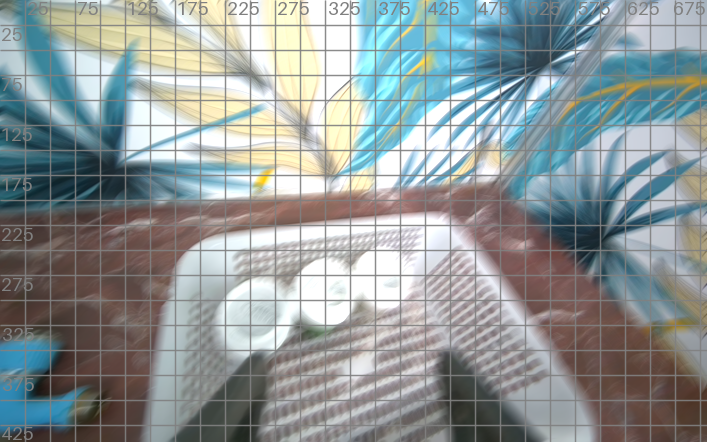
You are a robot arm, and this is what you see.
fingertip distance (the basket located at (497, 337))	28.0 centimetres
